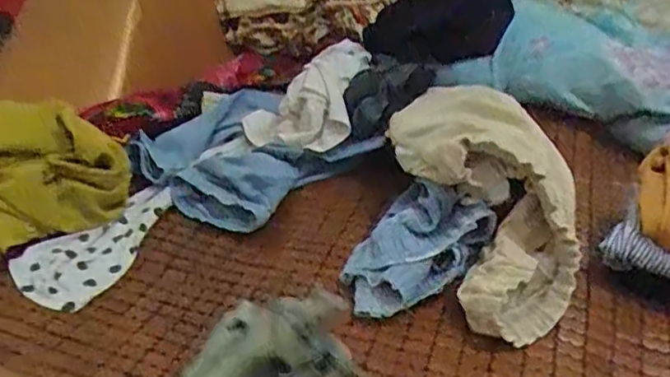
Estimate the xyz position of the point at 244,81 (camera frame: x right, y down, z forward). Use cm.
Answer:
(-16.4, -19.4, 115.3)

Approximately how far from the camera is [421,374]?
1.920ft

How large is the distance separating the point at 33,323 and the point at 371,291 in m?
0.337

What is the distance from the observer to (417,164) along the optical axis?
0.705m

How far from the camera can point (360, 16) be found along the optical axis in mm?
1428

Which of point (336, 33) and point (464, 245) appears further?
point (336, 33)

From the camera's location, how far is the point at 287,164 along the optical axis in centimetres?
83.9

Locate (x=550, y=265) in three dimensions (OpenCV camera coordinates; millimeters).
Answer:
(225, 80, 668)

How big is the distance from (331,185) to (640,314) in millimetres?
389

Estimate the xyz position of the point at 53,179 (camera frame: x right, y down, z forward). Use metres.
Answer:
(-0.332, -0.010, 0.753)

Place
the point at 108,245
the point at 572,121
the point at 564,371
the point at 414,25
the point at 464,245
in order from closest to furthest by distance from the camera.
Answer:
the point at 564,371
the point at 464,245
the point at 108,245
the point at 572,121
the point at 414,25

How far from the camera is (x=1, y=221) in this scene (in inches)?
28.24

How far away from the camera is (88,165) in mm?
739

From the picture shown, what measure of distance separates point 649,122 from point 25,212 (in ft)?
2.839

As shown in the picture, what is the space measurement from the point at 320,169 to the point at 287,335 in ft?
1.588

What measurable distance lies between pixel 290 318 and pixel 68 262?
40.7 cm

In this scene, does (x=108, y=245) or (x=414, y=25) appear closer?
(x=108, y=245)

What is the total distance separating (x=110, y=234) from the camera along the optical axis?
754mm

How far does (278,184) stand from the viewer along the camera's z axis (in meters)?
0.821

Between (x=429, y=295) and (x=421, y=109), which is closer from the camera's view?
(x=429, y=295)

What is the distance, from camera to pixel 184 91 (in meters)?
0.935

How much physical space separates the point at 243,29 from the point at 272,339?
37.13 inches

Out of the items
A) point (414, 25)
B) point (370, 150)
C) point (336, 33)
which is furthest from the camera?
point (336, 33)
